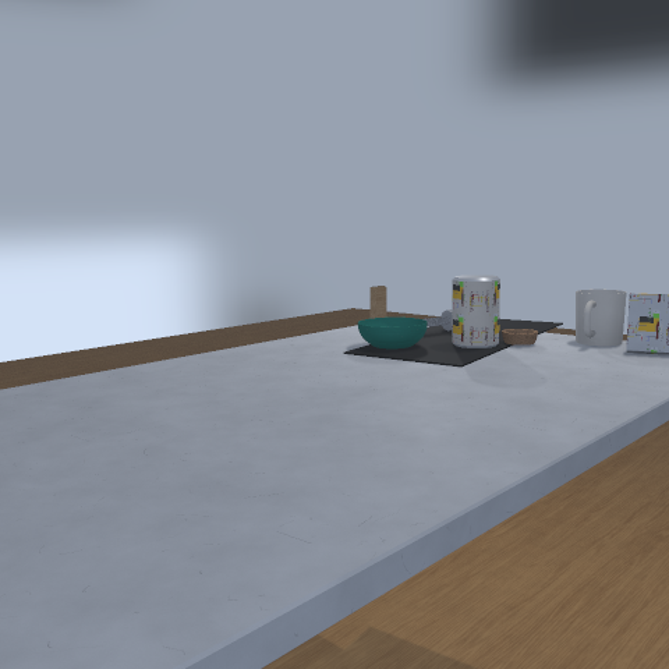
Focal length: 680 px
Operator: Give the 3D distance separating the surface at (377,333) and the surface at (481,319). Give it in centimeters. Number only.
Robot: 16
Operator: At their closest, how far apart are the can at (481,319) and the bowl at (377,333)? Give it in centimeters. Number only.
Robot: 4
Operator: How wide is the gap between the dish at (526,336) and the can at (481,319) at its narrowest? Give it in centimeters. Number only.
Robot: 1
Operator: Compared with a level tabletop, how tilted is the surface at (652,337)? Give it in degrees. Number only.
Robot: 72
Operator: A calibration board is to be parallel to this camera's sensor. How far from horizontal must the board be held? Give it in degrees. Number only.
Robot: 81
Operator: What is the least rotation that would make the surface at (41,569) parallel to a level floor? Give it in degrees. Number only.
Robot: 0
